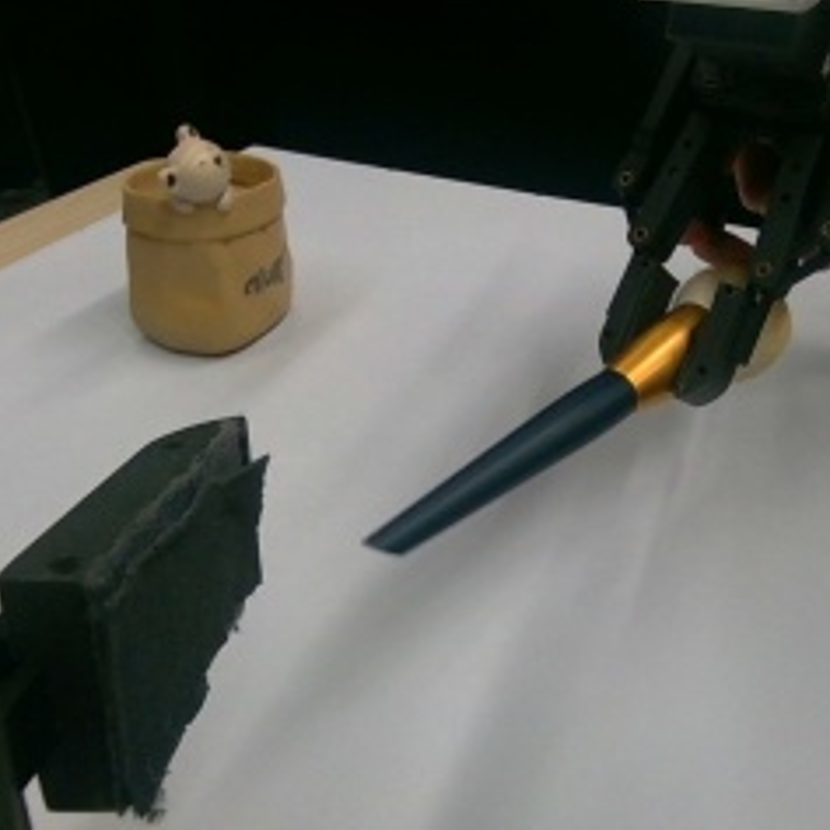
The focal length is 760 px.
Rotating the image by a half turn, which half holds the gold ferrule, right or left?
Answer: Left.
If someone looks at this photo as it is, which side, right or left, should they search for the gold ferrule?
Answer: Right.
